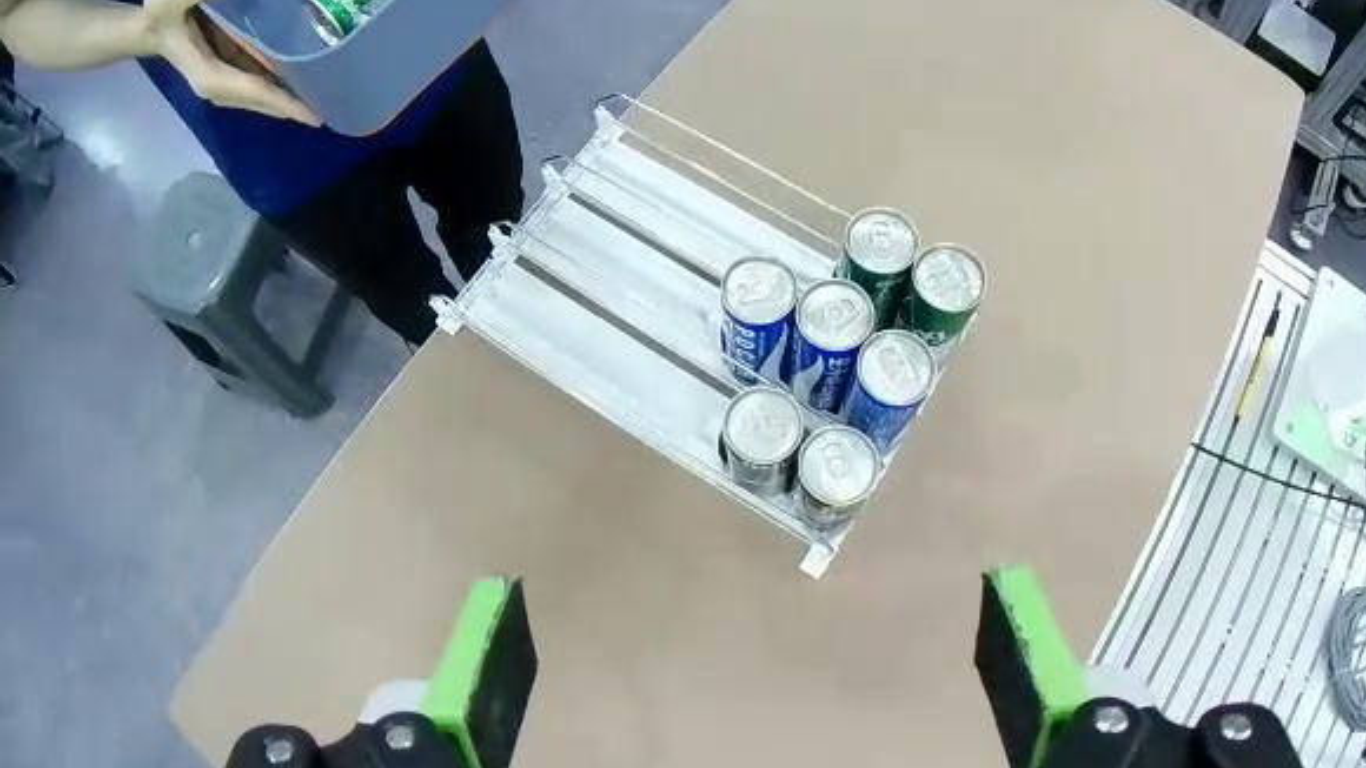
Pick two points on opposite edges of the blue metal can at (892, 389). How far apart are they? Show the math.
Real size ≈ 4.6 cm
Edges: (858, 366), (919, 407)
Size in pixels = √((919 − 858)² + (407 − 366)²) = 73 px
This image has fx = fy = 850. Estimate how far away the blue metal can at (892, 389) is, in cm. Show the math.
Distance = focal length × real size / size in pixels = 850 × 4.6 / 73 = 53.6 cm
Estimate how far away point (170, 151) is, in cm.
182.5
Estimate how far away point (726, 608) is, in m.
0.61
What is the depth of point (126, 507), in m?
1.46
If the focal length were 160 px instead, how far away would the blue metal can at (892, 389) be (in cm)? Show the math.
Distance = focal length × real size / size in pixels = 160 × 4.6 / 73 = 10.1 cm
